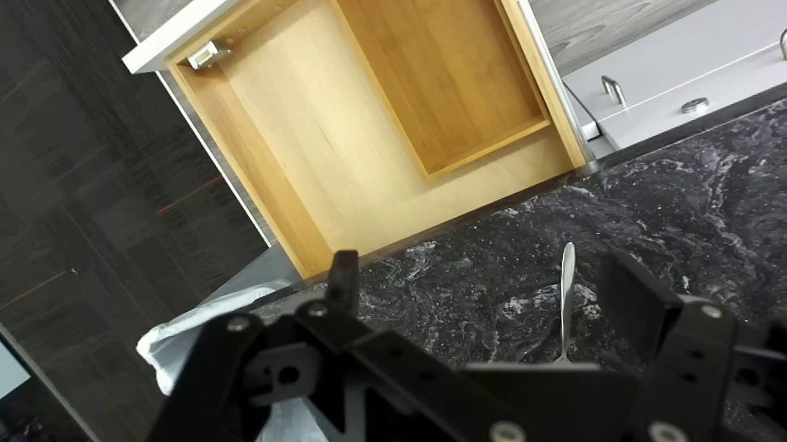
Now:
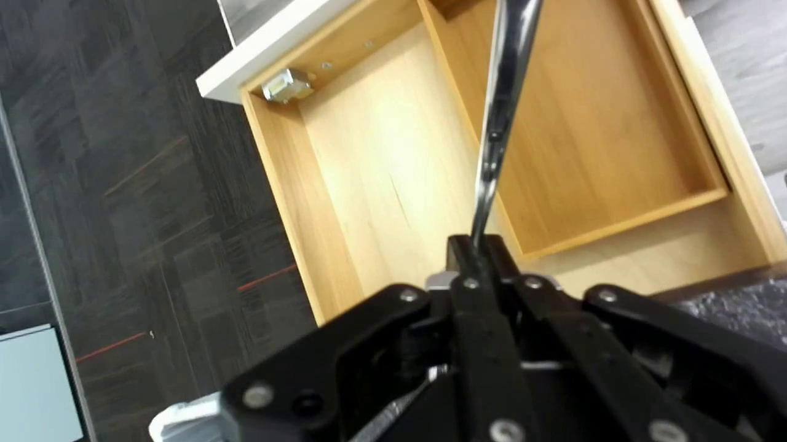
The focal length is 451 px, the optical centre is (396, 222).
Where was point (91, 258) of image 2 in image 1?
out of view
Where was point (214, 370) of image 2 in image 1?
[154, 290]
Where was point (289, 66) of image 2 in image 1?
[211, 39]
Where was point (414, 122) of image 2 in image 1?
[328, 72]
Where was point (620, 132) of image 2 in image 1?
[485, 76]
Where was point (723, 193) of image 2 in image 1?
[549, 122]
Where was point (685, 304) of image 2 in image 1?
[523, 204]
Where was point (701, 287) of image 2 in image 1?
[531, 192]
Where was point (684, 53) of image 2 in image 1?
[519, 32]
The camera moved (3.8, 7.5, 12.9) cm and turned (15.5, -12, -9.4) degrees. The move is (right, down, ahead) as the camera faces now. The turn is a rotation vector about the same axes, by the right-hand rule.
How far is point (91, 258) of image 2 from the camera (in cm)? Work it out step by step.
In image 1: out of view, so can't triangulate
Depth by eye ≈ 206.1 cm
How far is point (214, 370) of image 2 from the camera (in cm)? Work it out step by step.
In image 1: (154, 290)
Lens distortion: small
Without the rotation = (154, 290) rotated by (-15.5, 12, 9.4) degrees = (236, 377)
Disparity in x = 236 - 214 = 22 px
Pixels from centre = 236 - 396 = -160 px
Depth = (focal length × move right - pixels from centre × move ahead) / disparity = (451 × 3.8 - (-160) × 12.9) / 22 = (1713.8 - (-2064)) / 22 = 3777.8 / 22 = 171.7 cm
